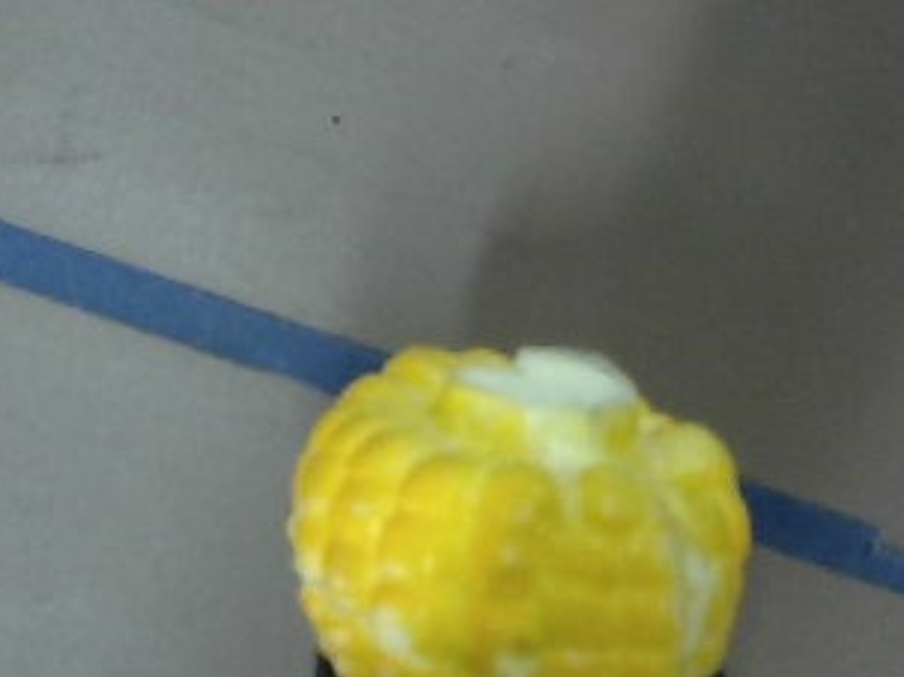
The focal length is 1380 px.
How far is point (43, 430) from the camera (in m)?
0.243
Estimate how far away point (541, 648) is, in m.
0.114
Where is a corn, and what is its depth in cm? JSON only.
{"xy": [523, 544], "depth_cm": 11.6}
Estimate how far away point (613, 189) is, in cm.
23.9
